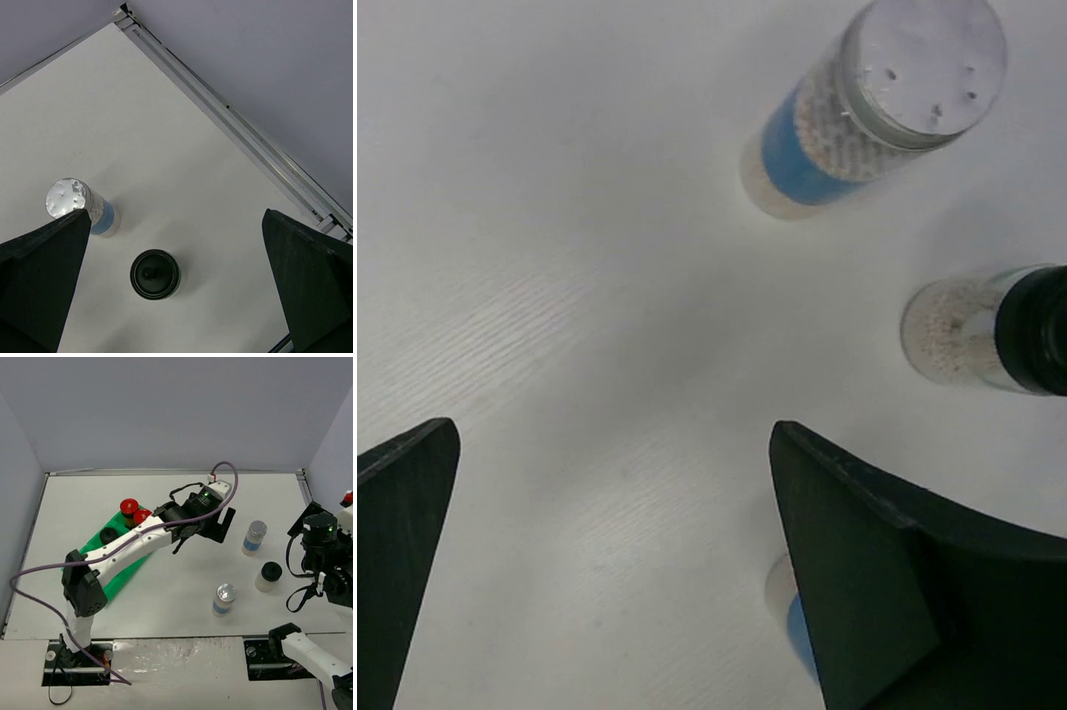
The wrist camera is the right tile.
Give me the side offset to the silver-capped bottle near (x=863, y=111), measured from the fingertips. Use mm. Right 87 mm
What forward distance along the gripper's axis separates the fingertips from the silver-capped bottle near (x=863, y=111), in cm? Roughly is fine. 12 cm
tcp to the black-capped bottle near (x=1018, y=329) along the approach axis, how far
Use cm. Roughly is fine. 9 cm
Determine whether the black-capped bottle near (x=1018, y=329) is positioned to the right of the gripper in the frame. Yes
